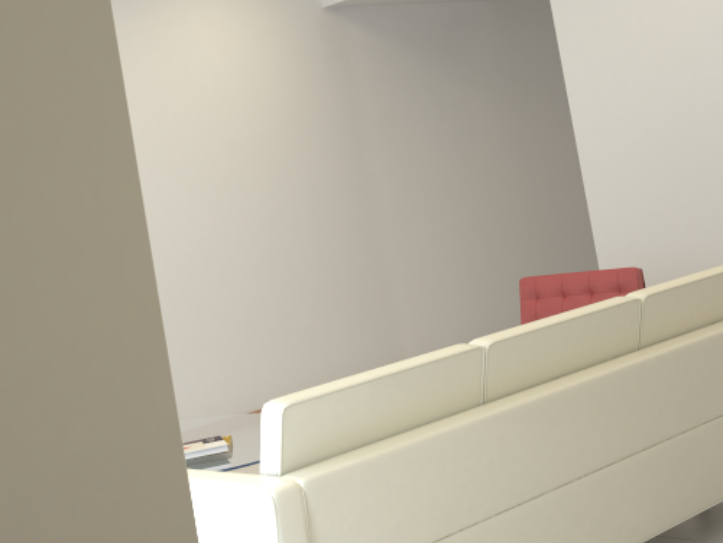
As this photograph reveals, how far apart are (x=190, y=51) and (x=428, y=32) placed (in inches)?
92.5

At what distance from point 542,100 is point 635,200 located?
330 cm

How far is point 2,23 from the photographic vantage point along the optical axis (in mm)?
1014

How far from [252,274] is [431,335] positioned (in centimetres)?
174

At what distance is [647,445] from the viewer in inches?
167

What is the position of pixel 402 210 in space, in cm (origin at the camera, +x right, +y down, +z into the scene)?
(30, -46, 961)

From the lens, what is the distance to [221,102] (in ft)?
27.9

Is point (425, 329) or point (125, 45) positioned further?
point (425, 329)

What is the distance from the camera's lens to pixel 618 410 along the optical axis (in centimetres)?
410

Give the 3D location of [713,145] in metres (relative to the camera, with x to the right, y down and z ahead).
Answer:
(1.96, -0.71, 7.29)

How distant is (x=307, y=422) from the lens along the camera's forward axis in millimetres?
3294

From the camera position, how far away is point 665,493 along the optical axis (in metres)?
4.35

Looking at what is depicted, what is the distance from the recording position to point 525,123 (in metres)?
10.7

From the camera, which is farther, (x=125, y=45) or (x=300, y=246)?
(x=300, y=246)

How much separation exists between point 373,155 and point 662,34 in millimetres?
2683

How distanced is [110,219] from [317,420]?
7.49ft

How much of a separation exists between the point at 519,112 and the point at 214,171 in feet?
10.6

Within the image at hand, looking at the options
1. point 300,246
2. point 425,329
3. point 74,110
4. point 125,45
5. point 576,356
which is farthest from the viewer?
point 425,329

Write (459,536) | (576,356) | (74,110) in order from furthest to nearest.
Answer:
(576,356)
(459,536)
(74,110)

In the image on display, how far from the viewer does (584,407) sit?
3.98 meters

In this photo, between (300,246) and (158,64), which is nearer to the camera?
(158,64)

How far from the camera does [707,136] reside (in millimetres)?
7303

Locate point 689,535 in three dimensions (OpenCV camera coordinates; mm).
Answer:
(1162, 927, 4811)
